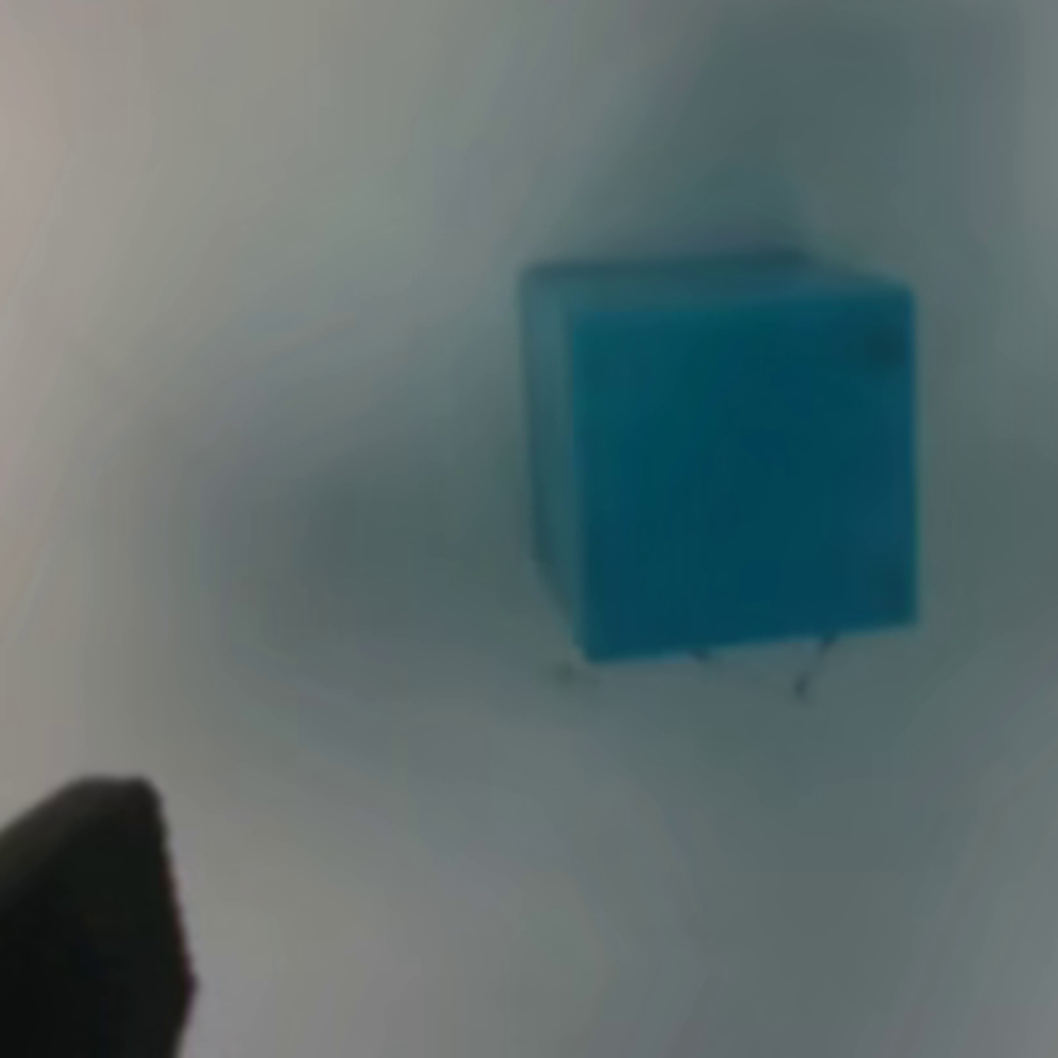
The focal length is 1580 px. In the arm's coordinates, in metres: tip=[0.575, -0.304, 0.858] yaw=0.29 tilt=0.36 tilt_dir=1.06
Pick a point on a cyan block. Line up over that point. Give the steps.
Cyan block: at (719, 455)
Going straight down, the gripper lands at: (619, 641)
Gap right in the picture ≈ 0.011 m
Gap up in the picture ≈ 0.020 m
Picture right, in the arm's axes = (cos(yaw), sin(yaw)) = (cos(0.29), sin(0.29)) = (0.958, 0.286)
Picture up, in the arm's axes = (-sin(yaw), cos(yaw)) = (-0.286, 0.958)
Move = gap right × picture right + gap up × picture up = 0.011 × (0.958, 0.286) + 0.020 × (-0.286, 0.958) = (0.005, 0.022) m
Goal = tip + move = (0.575, -0.304) + (0.005, 0.022) = (0.580, -0.282) m
Length of the move = √(0.005² + 0.022²) = 0.023 m
Lined up already (within 0.02 m)? 0.023 ≥ 0.02, so no
